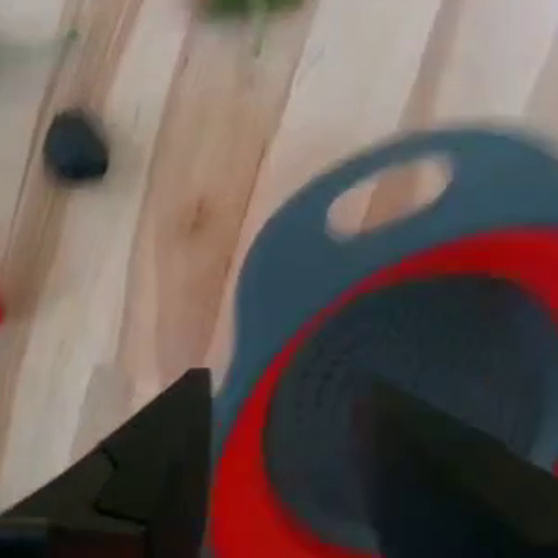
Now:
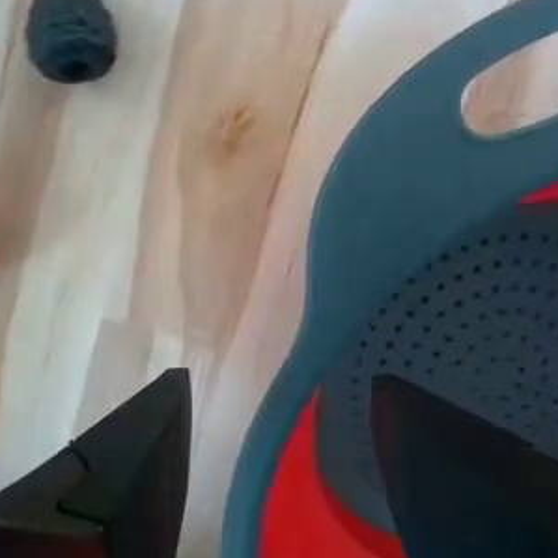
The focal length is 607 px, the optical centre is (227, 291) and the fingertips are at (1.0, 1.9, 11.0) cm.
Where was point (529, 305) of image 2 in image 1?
[414, 352]
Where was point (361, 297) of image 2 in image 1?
[273, 338]
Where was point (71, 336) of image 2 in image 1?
[68, 380]
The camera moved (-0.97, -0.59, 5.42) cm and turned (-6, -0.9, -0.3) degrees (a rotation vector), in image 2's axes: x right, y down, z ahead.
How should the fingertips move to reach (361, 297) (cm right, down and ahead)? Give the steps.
Same point in image 1: (273, 338)
Lens distortion: small
Without the rotation = (273, 338) rotated by (6, 0.9, 0.3) degrees = (282, 275)
Disparity in x = 282 - 361 = -79 px
Pixels from centre = 282 - 227 = 55 px
Depth = (focal length * move right - pixels from centre * move ahead) / disparity = (607 * (-0.97) - 55 * 5.42) / (-79) = (-588.79 - 298.1) / (-79) = -886.89 / (-79) = 11.2 cm
Right of the camera = (x - centre x) * depth / focal length = (361 - 227) * 11.2 / 607 = 2.5 cm
Down from the camera = (y - centre y) * depth / focal length = (297 - 291) * 11.2 / 607 = 0.1 cm
Offset = (right, down, depth) - fingertips = (2.5, 0.1, 11.2) - (1.0, 1.9, 11.0) = (1.5, -1.8, 0.2) cm
Would closing now pinch that exact spot? maybe
